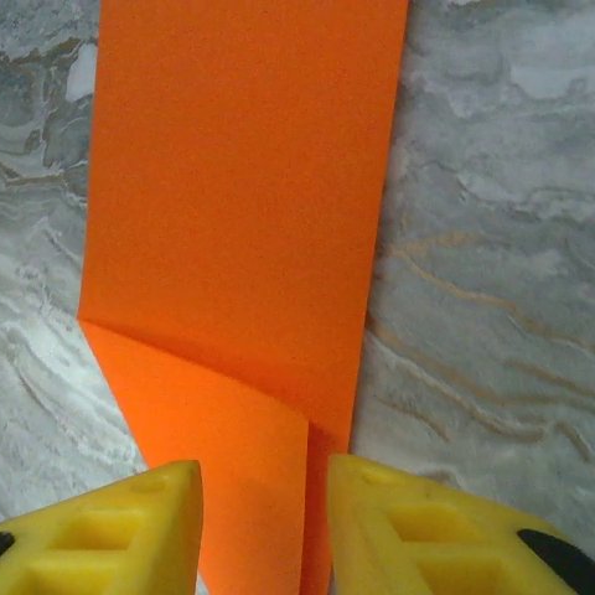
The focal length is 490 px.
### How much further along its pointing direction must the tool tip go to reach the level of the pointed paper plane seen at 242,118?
6.2 cm.

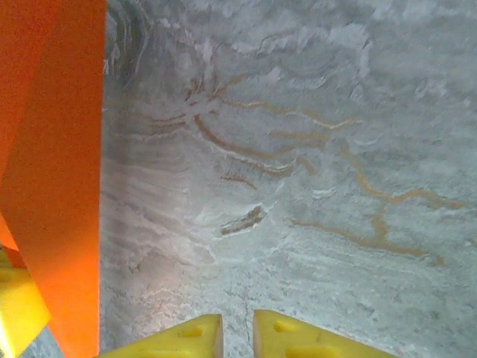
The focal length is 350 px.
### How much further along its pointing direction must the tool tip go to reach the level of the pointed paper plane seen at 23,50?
7.6 cm.

